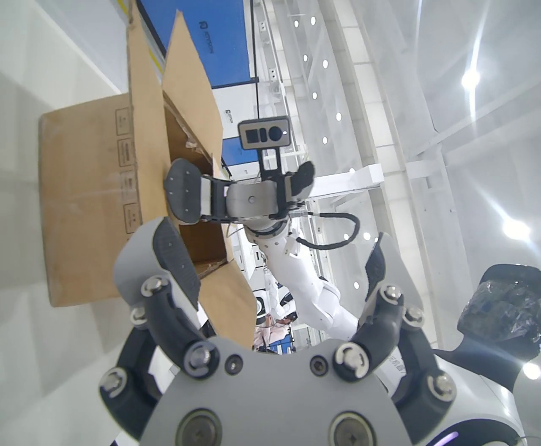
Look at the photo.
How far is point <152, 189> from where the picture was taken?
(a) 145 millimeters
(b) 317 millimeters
(a) 145 millimeters
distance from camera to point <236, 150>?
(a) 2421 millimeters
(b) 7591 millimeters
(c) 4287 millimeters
(c) 4287 millimeters
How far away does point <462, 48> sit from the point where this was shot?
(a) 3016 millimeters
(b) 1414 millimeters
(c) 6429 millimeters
(a) 3016 millimeters
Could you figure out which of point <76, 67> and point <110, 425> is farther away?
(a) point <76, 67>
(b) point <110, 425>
(a) point <76, 67>
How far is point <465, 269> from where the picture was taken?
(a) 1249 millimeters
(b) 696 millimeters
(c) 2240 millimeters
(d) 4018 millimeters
(d) 4018 millimeters
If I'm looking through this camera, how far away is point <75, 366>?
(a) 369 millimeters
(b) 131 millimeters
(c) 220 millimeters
(c) 220 millimeters
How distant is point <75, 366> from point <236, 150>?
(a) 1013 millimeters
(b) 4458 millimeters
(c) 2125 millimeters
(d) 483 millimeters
(b) 4458 millimeters
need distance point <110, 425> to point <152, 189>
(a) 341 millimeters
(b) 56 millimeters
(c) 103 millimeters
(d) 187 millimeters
(a) 341 millimeters
